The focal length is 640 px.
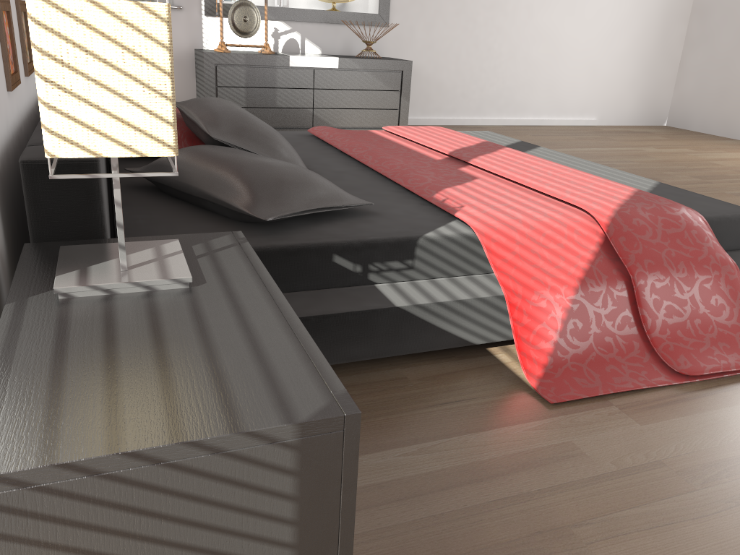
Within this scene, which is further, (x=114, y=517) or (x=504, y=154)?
(x=504, y=154)

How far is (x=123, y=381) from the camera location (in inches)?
29.6

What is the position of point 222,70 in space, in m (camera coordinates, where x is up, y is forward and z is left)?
(1.55, 4.80, 1.10)

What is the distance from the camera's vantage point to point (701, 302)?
186cm

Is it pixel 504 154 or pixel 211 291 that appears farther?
pixel 504 154

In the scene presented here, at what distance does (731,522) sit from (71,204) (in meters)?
1.39

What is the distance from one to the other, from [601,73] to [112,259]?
6667 mm

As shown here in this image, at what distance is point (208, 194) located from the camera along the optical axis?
1762 millimetres

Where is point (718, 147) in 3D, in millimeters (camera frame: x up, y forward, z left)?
(1185, 5855, -3186)

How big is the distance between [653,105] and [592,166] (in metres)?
4.96

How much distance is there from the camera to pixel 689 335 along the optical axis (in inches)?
70.8

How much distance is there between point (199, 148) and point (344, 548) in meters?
1.46

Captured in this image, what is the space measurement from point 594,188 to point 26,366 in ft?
6.23

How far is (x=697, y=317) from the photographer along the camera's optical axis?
1838 millimetres

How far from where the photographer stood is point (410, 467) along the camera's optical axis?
1305mm

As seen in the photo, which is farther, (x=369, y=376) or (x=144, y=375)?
(x=369, y=376)

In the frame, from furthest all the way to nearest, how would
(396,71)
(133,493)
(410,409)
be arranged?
1. (396,71)
2. (410,409)
3. (133,493)

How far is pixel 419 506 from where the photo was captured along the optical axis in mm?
1196

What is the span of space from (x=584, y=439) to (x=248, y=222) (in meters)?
1.02

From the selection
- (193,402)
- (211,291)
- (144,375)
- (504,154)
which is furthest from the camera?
(504,154)

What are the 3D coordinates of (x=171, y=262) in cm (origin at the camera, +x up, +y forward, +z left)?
(2, 107, 33)

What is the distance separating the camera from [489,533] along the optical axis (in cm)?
114

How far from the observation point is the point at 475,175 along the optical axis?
2.40 m
